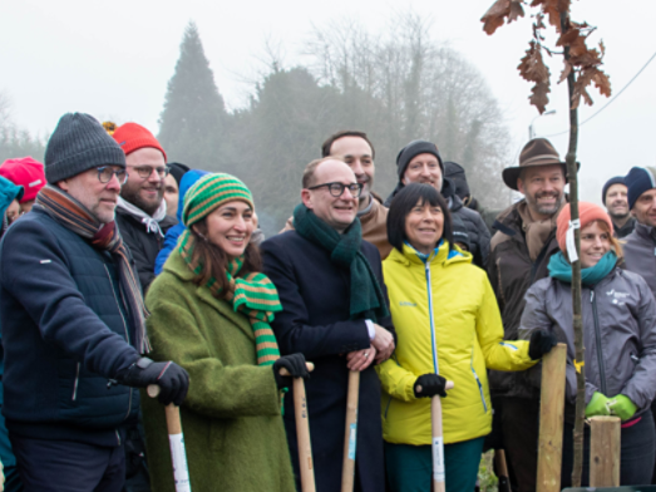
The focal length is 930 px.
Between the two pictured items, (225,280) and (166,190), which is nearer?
(225,280)

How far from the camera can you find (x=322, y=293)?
421 cm

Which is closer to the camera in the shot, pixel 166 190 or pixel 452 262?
pixel 452 262

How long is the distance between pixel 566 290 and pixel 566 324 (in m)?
0.17

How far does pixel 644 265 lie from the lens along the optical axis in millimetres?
5082

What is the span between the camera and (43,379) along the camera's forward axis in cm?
338

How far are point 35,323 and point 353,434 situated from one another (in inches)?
53.8

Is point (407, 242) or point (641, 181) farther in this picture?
point (641, 181)

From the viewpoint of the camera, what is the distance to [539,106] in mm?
3064

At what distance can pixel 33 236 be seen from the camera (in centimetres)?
338

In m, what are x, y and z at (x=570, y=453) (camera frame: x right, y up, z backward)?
(1.26, -1.08, -4.67)

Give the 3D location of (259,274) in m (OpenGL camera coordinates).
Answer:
(-0.28, -0.12, -3.96)

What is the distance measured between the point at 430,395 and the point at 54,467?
156cm

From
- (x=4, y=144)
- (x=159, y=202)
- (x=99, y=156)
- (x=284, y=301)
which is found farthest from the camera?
(x=4, y=144)

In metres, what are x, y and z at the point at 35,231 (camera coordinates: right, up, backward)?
(-0.99, 0.05, -3.39)

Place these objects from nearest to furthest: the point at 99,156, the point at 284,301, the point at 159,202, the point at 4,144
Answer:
the point at 99,156, the point at 284,301, the point at 159,202, the point at 4,144

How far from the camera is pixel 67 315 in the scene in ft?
10.6

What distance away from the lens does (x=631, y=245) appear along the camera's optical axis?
5.18 meters

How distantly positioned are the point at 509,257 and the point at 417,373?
3.75 ft

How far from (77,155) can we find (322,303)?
1262 mm

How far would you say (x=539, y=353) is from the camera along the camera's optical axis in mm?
4033

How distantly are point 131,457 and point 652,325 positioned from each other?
2.54 meters

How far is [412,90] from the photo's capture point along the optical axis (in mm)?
39922
